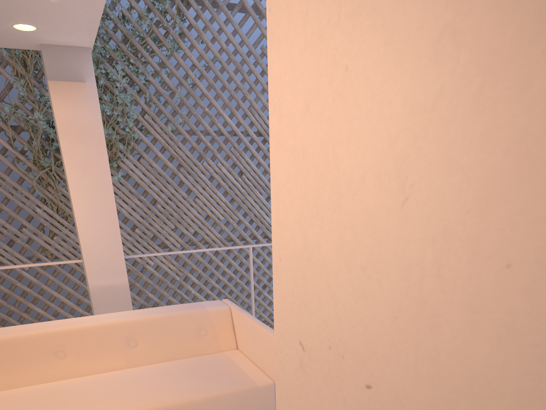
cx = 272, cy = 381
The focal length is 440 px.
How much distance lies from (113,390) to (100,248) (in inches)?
27.1

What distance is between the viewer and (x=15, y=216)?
9.15 ft

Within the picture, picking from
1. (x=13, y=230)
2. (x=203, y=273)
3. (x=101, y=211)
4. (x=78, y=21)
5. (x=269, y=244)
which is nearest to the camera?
(x=78, y=21)

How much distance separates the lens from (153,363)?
1.49m

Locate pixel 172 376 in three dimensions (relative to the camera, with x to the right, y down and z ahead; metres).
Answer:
(-0.31, -0.02, 1.36)

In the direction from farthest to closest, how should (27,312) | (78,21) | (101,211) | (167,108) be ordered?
(167,108)
(27,312)
(101,211)
(78,21)

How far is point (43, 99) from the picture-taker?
8.55 feet

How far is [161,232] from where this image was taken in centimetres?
329

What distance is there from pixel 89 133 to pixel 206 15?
3.53m

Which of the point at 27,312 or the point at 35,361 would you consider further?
the point at 27,312

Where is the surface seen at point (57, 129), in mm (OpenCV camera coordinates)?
(-729, -851, 1482)

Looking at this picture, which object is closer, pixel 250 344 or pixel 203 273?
pixel 250 344

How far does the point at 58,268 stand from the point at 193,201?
3.58 feet

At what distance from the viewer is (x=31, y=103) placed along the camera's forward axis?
2.58m

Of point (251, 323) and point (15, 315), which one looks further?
point (15, 315)

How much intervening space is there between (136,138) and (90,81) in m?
1.63

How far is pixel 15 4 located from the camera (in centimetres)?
108

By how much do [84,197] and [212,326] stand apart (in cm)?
66

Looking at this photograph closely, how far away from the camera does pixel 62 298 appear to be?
10.2ft

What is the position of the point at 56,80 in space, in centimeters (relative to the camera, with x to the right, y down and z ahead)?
(-71, -98, 143)

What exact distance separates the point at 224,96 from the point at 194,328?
2.49 meters

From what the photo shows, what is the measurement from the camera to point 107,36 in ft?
8.88

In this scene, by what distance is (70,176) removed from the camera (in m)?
1.54
